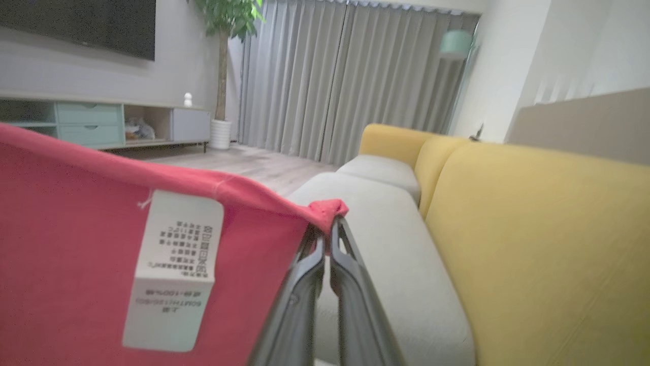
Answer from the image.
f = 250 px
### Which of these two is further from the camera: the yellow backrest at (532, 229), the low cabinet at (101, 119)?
The low cabinet

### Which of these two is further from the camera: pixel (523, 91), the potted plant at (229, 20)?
The potted plant at (229, 20)

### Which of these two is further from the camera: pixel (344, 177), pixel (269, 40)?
Pixel (269, 40)

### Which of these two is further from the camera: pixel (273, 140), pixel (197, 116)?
Pixel (273, 140)

